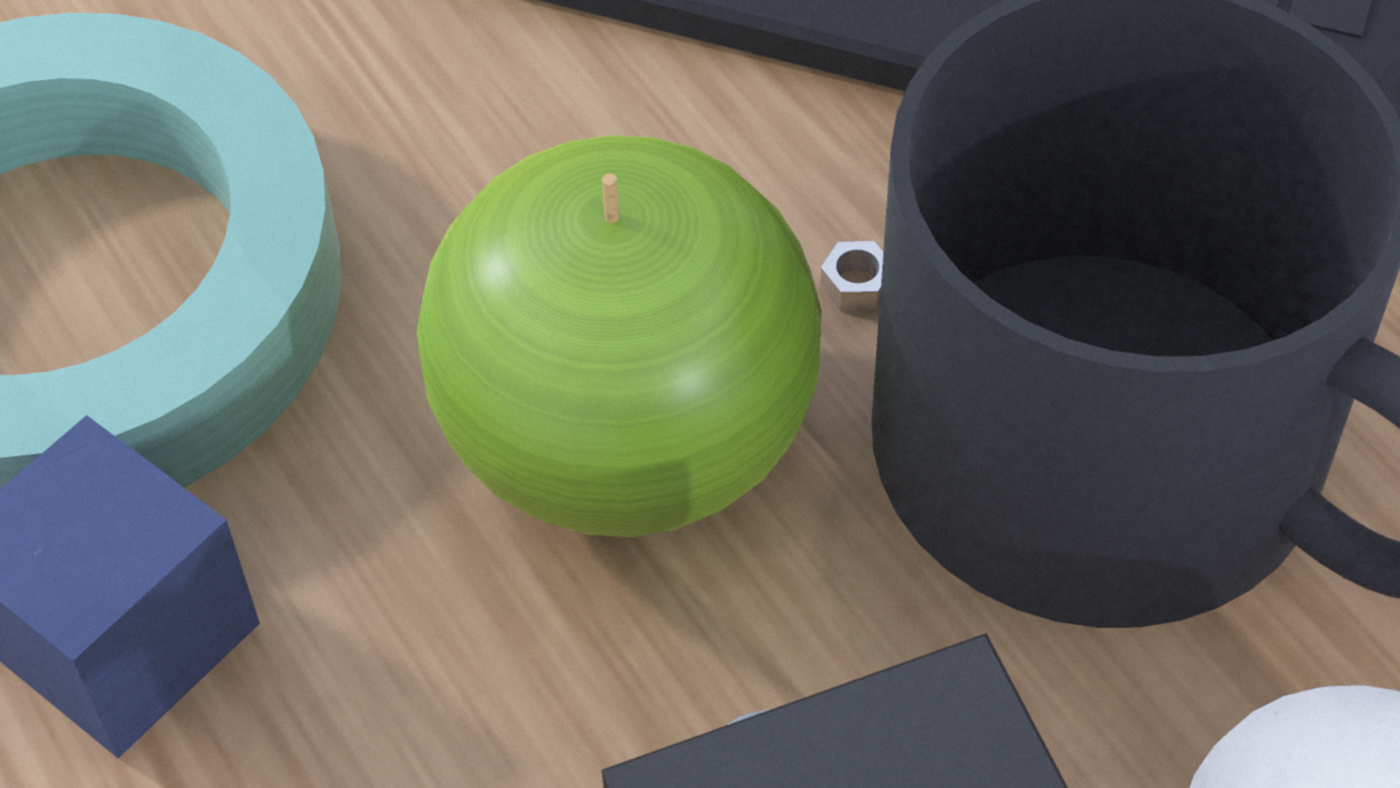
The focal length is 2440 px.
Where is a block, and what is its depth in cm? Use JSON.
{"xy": [114, 585], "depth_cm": 42.0}
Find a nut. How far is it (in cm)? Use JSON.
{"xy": [849, 261], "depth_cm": 50.0}
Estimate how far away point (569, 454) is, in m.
0.421
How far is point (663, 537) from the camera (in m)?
0.466
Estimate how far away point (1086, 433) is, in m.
0.404
